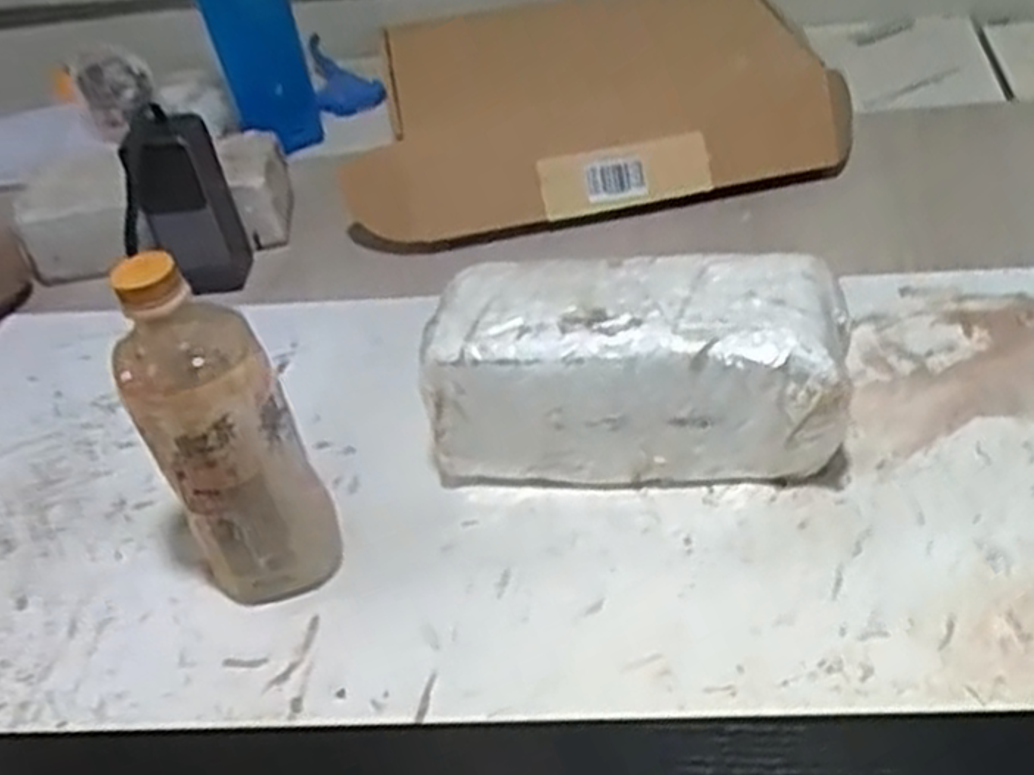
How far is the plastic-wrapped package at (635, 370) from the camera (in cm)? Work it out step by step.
Endpoints: (419, 380), (848, 364)
Physical size ≈ 25.8 cm
Size in pixels = sqrt((848 - 419)^2 + (380 - 364)^2) = 429 px
Focal length ≈ 1150 px
Distance = focal length * physical size / size in pixels = 1150 * 25.8 / 429 = 69.2 cm
